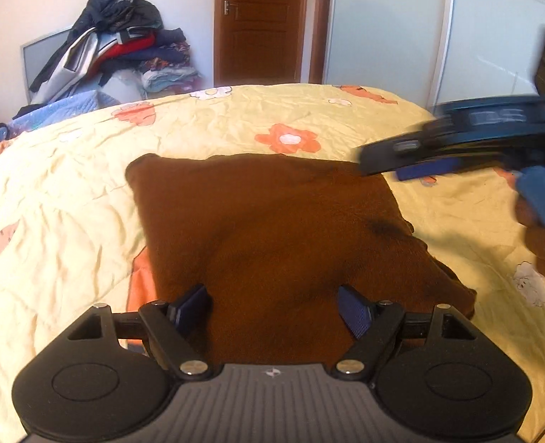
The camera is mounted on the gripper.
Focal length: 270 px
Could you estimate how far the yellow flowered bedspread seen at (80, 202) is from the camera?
24.2 centimetres
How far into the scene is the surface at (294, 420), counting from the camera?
4.3 centimetres
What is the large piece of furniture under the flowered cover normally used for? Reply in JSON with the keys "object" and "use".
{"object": "bed", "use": "sleeping or resting on"}
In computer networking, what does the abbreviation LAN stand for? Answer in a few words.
Local area network.
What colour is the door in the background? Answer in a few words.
Brown.
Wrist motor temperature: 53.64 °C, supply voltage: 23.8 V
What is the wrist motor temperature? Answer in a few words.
53.64 °C
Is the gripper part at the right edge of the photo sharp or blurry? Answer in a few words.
It is blurry.
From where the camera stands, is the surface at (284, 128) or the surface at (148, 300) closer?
The surface at (148, 300)
